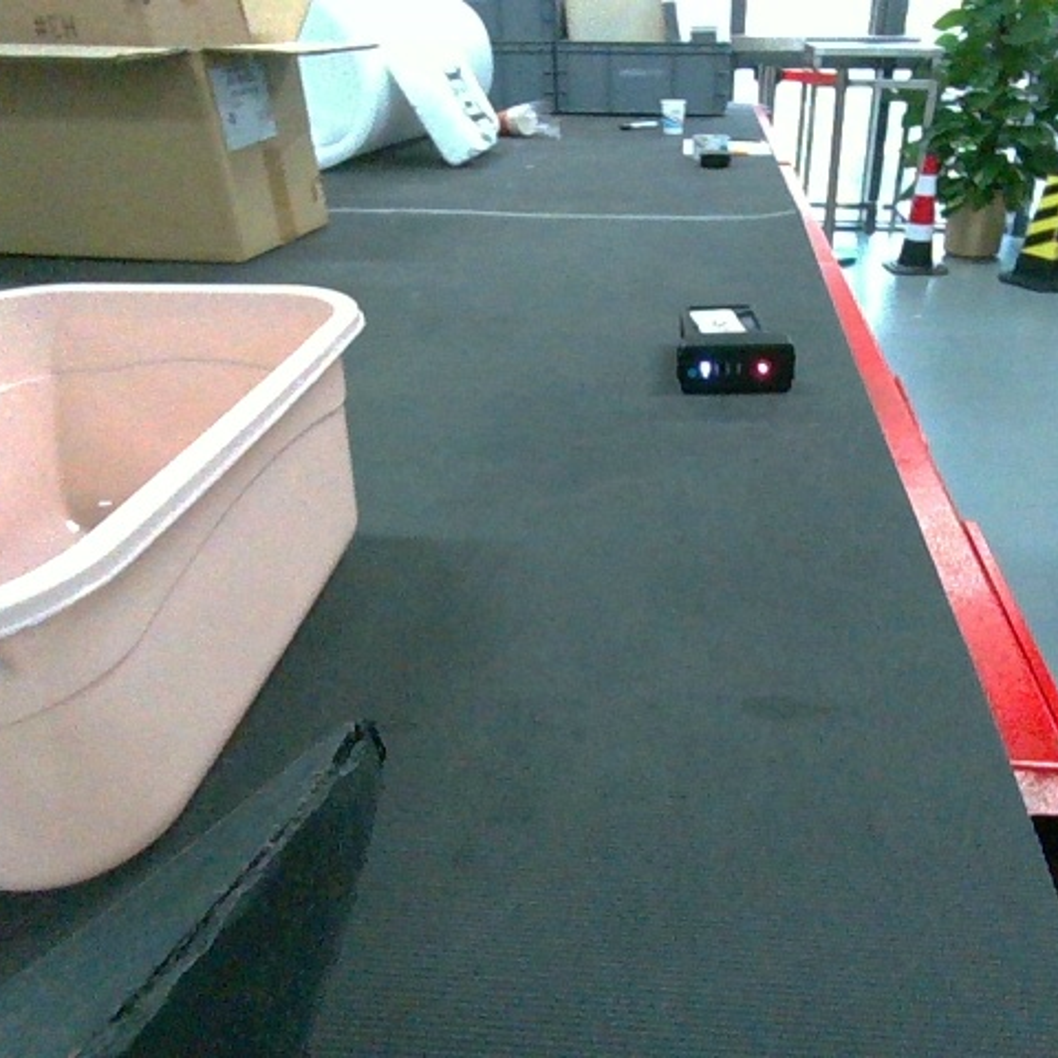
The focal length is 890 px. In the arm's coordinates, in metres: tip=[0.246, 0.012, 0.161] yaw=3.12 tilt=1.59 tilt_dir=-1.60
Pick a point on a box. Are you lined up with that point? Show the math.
Box: pixel (131, 549)
Going straight down, the gripper lands: below the picture
Offset right in the picture: about -0.175 m
Offset up in the picture: about 0.162 m
Picture right, in the arm's axes = (cos(yaw), sin(yaw)) = (cos(3.12), sin(3.12)) = (-1.000, 0.022)
Picture up, in the arm's axes = (-sin(yaw), cos(yaw)) = (-0.022, -1.000)
Move = offset right * picture right + offset up * picture up = -0.175 * (-1.000, 0.022) + 0.162 * (-0.022, -1.000) = (0.171, -0.166) m
New position = tip + move = (0.246, 0.012) + (0.171, -0.166) = (0.417, -0.154) m
Distance to move = sqrt(0.171^2 + (-0.166)^2) = 0.238 m
Lined up (within 0.02 m)? 0.238 >= 0.02, so no
